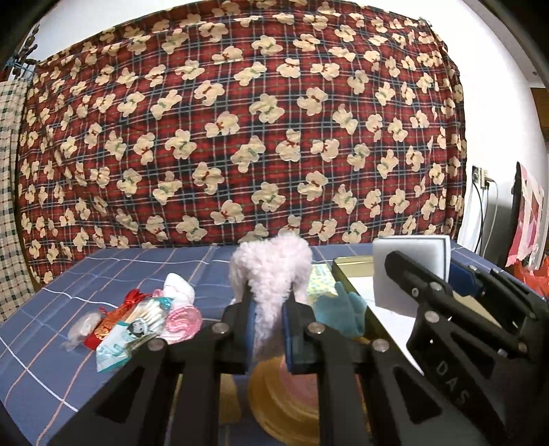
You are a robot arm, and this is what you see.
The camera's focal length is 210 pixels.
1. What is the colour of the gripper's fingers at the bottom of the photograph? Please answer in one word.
Black
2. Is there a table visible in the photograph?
Yes, there is.
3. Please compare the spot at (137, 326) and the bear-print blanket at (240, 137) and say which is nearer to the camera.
the spot at (137, 326)
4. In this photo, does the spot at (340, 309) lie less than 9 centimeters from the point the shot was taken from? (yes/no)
no
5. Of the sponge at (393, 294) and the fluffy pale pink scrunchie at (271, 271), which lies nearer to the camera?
the fluffy pale pink scrunchie
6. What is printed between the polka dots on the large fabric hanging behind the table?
The hanging fabric has no polka dots; it bears a floral print over a plaid background.
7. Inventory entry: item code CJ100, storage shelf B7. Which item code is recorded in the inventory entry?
Item code CJ100
